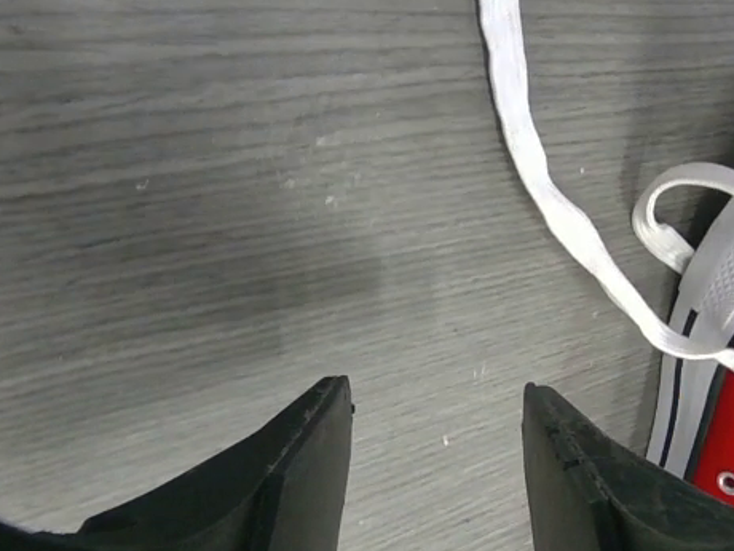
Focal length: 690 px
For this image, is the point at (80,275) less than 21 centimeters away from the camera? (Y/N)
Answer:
Y
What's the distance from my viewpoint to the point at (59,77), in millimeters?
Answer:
122 millimeters
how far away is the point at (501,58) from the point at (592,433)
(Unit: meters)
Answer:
0.092 meters
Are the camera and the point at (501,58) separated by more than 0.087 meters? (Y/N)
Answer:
Y
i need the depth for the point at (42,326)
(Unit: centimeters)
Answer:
13.5 centimeters
